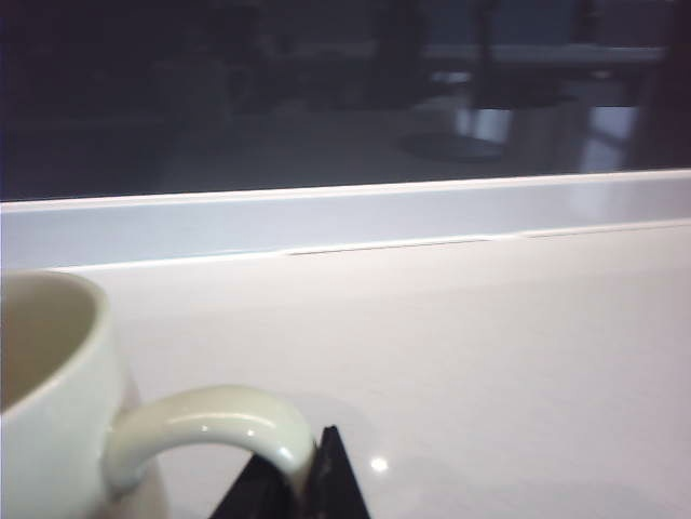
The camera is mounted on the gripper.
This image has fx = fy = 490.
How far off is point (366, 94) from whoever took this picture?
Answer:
0.419 metres
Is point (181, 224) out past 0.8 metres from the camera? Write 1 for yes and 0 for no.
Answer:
0
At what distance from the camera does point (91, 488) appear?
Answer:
0.080 metres
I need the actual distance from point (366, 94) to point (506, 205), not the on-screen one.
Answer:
0.168 metres
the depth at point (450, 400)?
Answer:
0.265 metres
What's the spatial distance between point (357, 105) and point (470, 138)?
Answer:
0.112 metres
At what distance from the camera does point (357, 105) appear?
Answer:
0.421 metres
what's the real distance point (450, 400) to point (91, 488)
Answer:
0.211 metres
